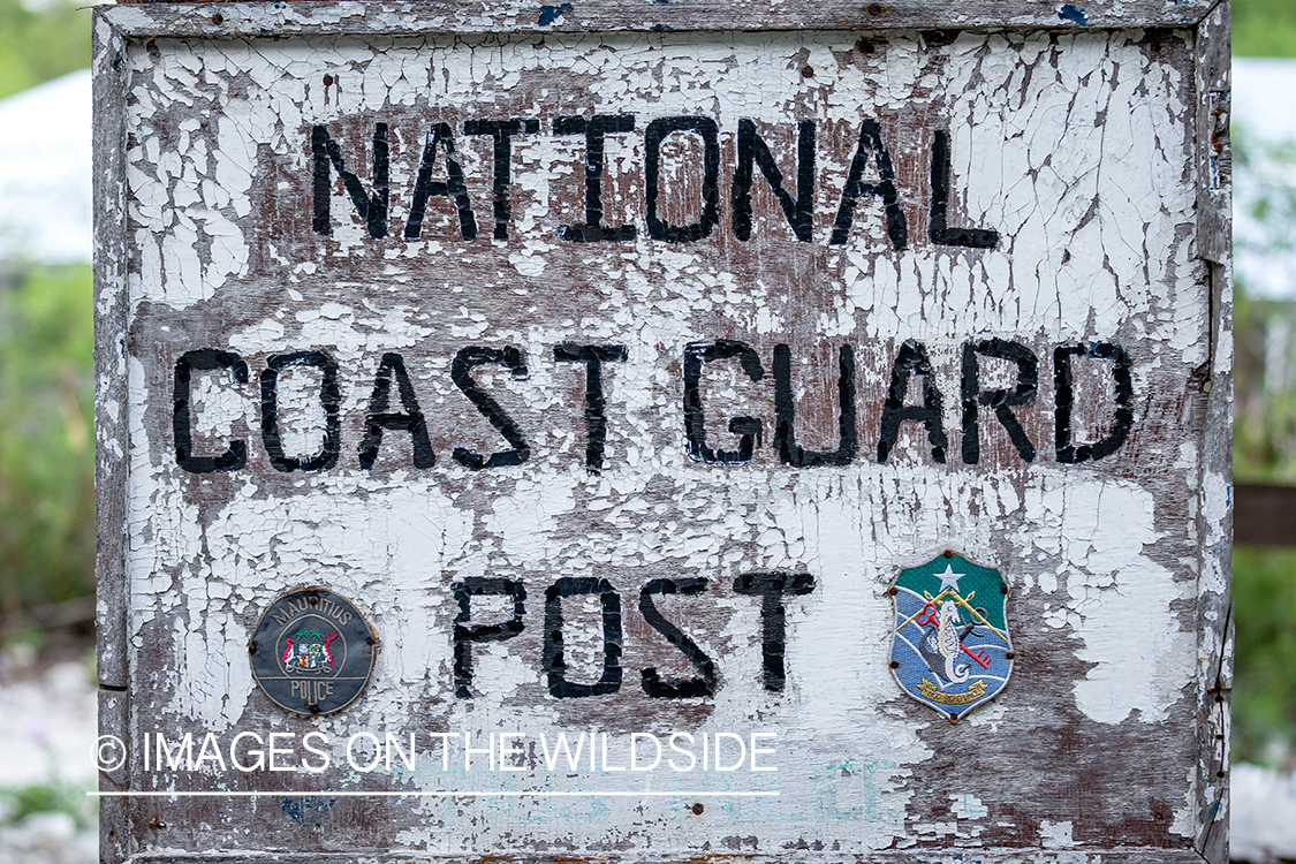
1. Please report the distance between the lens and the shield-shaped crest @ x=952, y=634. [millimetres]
The shield-shaped crest @ x=952, y=634 is at a depth of 965 mm.
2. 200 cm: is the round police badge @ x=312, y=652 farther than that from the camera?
no
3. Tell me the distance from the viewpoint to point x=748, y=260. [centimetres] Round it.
Looking through the camera, point x=748, y=260 is about 97 cm away.
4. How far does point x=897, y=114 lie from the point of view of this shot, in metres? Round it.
In camera coordinates, point x=897, y=114 has a depth of 0.97 m.
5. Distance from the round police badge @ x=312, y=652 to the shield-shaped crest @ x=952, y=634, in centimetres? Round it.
Taking depth into account, the shield-shaped crest @ x=952, y=634 and the round police badge @ x=312, y=652 are 45 cm apart.
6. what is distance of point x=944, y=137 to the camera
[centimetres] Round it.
Along the camera's viewing axis, point x=944, y=137 is 97 cm out.
